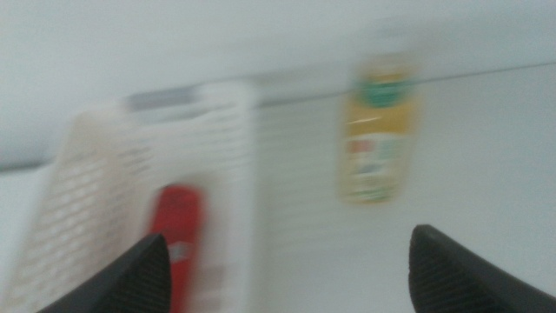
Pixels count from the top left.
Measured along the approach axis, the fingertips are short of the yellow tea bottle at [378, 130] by 20.8 cm.
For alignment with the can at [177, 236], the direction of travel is left.
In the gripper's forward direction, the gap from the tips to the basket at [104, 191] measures 25.9 cm.
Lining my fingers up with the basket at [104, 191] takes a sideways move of 17.8 cm to the left.
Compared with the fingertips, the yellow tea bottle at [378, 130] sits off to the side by 7.8 cm to the right.
